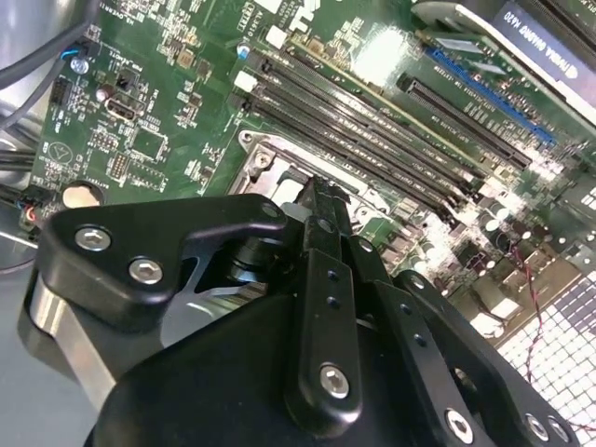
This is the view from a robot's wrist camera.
Seen from the camera, of pixel [207, 364] and pixel [483, 144] the further one is pixel [483, 144].
The estimated depth of pixel [74, 18] from the camera is 0.170 m.
From the lens, pixel [194, 204] is about 0.096 m away.
Between pixel [61, 243] and pixel [408, 316], the one more in the foreground is pixel [61, 243].
